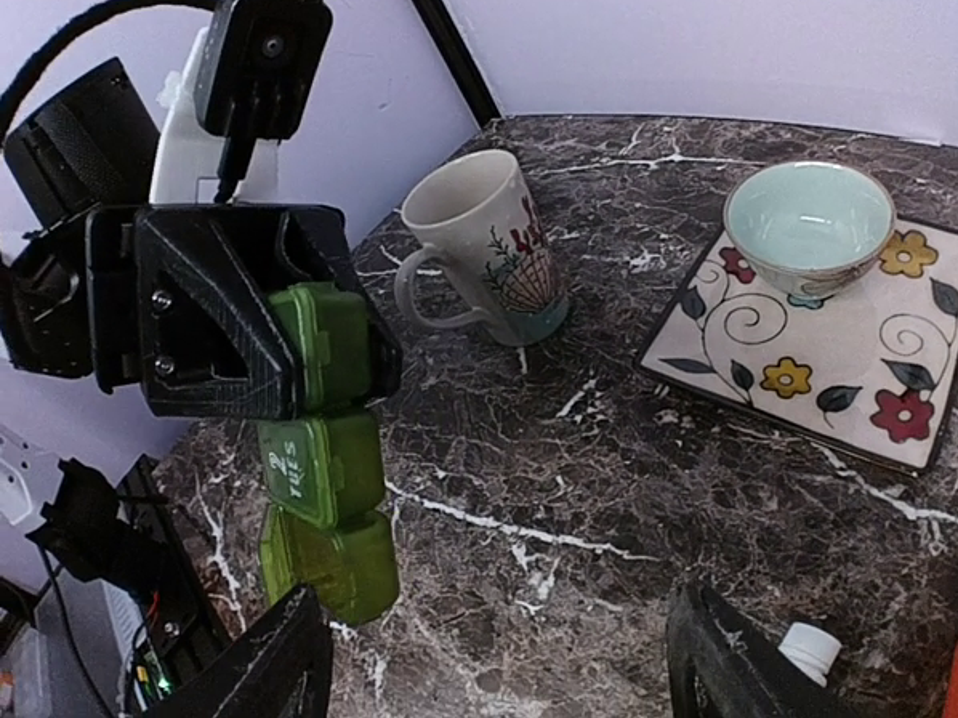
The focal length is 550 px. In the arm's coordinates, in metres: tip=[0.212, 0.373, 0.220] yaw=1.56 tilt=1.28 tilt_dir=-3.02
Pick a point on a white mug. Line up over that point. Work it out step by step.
White mug: at (492, 247)
Spot straight below the gripper: (663, 710)
Offset right in the image ≈ -0.049 m
Offset up in the image ≈ 0.277 m
Image right, in the arm's axes = (cos(yaw), sin(yaw)) = (cos(1.56), sin(1.56)) = (0.011, 1.000)
Image up, in the arm's axes = (-sin(yaw), cos(yaw)) = (-1.000, 0.011)
Move = offset right × image right + offset up × image up = -0.049 × (0.011, 1.000) + 0.277 × (-1.000, 0.011) = (-0.278, -0.046) m
Goal = tip + move = (0.212, 0.373) + (-0.278, -0.046) = (-0.066, 0.327) m
Distance to move = √((-0.278)² + (-0.046)²) = 0.282 m
Already lined up (within 0.02 m)? 0.282 ≥ 0.02, so no
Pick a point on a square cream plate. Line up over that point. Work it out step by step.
Square cream plate: at (856, 367)
Spot straight below the gripper: (663, 710)
Offset right in the image ≈ 0.159 m
Offset up in the image ≈ 0.170 m
Image right, in the arm's axes = (cos(yaw), sin(yaw)) = (cos(1.56), sin(1.56)) = (0.011, 1.000)
Image up, in the arm's axes = (-sin(yaw), cos(yaw)) = (-1.000, 0.011)
Move = offset right × image right + offset up × image up = 0.159 × (0.011, 1.000) + 0.170 × (-1.000, 0.011) = (-0.168, 0.161) m
Goal = tip + move = (0.212, 0.373) + (-0.168, 0.161) = (0.044, 0.534) m
Distance to move = √((-0.168)² + 0.161²) = 0.233 m
Already lined up (within 0.02 m)? 0.233 ≥ 0.02, so no
